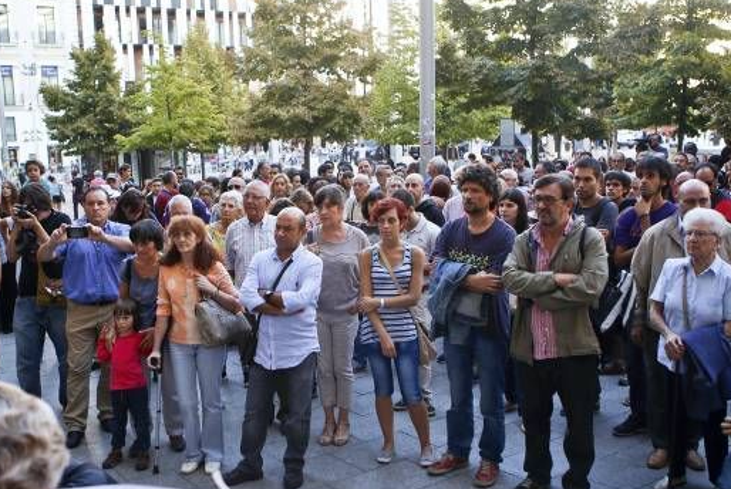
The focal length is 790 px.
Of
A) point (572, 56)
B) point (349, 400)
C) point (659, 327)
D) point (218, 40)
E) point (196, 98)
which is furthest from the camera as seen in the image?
point (218, 40)

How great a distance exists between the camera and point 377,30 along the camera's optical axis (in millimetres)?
29838

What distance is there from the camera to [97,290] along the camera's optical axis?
20.1 ft

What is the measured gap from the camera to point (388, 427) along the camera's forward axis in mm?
5779

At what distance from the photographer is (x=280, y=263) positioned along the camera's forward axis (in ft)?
18.1

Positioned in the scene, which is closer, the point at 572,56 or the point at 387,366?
the point at 387,366

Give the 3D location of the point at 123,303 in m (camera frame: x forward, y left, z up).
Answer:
(5.90, 1.85, -0.45)

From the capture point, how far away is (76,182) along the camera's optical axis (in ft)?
104

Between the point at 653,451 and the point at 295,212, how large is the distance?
311 centimetres

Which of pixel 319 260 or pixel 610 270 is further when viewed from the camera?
pixel 610 270

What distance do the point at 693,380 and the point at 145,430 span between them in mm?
3833

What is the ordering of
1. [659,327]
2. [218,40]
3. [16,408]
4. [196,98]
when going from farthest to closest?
1. [218,40]
2. [196,98]
3. [659,327]
4. [16,408]

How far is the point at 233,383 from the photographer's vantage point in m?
7.87

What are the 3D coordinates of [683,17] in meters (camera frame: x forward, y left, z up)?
(23.83, -9.28, 6.63)

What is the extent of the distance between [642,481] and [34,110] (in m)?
54.0

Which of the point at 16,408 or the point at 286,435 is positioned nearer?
the point at 16,408

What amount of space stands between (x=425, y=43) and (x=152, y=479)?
8344 mm

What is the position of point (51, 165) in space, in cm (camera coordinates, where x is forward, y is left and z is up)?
(5160, 2092, 527)

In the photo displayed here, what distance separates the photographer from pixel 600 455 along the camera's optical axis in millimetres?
5826

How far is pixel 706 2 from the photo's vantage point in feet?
77.4

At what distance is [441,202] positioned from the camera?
981 centimetres

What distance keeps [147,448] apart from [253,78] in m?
20.3

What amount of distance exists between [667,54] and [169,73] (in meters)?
19.2
